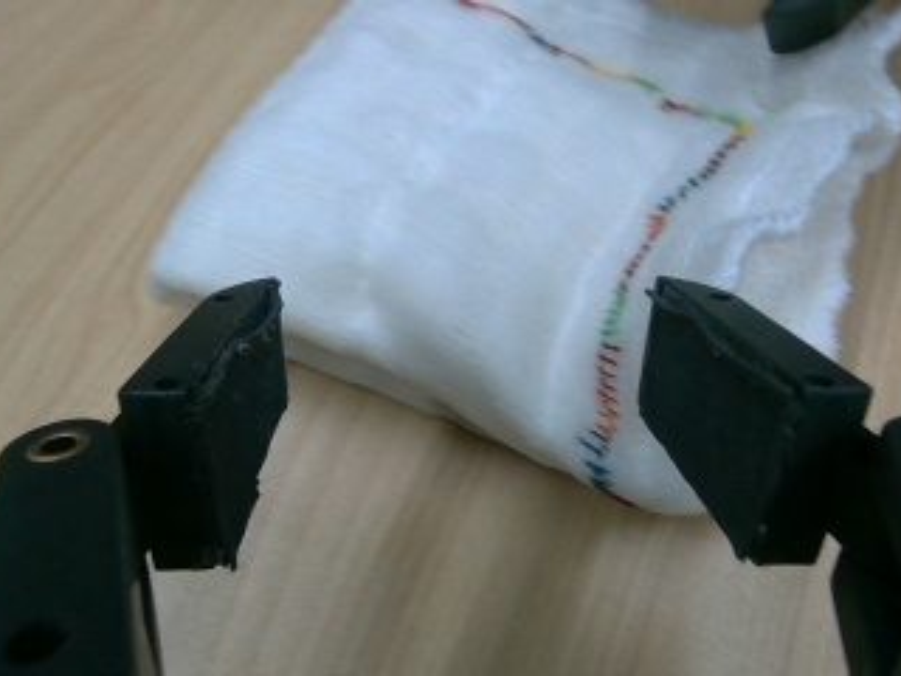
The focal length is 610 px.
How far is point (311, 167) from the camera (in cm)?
13.3
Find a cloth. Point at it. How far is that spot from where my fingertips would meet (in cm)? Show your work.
Where the fingertips would meet: pixel (452, 311), depth ≈ 10.8 cm
Cloth: pixel (513, 156), depth ≈ 13.0 cm
Ahead = object depth - fingertip depth = 13.0 - 10.8 = 2.2 cm
Right of the fingertips ≈ 1.4 cm
Down from the fingertips ≈ -3.4 cm
Straight-line distance = sqrt(ahead^2 + right^2 + down^2) = sqrt(2.2^2 + 1.4^2 + (-3.4)^2) = 4.3 cm
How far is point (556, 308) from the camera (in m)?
0.12
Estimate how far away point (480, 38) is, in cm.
15.7
